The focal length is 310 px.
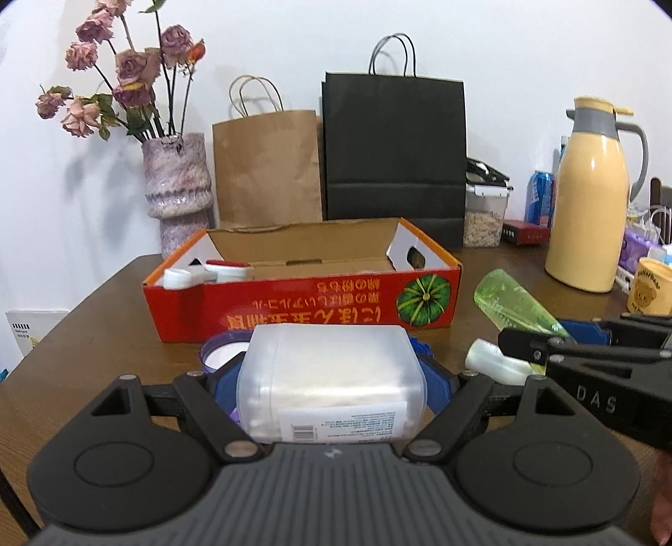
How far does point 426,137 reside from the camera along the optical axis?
19.32 inches

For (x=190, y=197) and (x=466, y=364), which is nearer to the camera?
(x=466, y=364)

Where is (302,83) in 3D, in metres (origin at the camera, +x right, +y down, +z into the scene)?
(-0.065, -0.393, 0.536)

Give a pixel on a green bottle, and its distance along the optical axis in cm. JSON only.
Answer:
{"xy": [513, 303], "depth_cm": 17.9}

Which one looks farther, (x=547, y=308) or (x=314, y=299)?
(x=547, y=308)

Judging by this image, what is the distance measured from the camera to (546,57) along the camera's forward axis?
508mm

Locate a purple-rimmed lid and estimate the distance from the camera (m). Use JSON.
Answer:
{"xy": [221, 350], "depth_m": 0.293}

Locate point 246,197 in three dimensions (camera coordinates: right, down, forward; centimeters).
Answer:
(-16.4, -15.5, 55.8)

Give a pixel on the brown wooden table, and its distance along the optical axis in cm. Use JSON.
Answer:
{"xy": [95, 318], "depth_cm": 35.6}

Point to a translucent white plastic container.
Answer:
[329,378]

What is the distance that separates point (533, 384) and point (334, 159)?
484 mm

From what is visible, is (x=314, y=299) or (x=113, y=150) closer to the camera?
(x=314, y=299)

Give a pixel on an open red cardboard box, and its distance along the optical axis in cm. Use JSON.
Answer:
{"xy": [303, 302], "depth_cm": 29.7}

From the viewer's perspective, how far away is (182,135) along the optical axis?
0.455m

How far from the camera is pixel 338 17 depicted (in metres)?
0.477

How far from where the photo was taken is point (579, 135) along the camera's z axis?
34.1 cm

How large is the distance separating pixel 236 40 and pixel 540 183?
749 millimetres

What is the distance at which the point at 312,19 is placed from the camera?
0.476m

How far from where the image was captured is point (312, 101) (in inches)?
21.74

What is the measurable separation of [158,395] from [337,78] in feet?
1.742

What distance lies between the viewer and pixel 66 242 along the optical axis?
0.609 meters
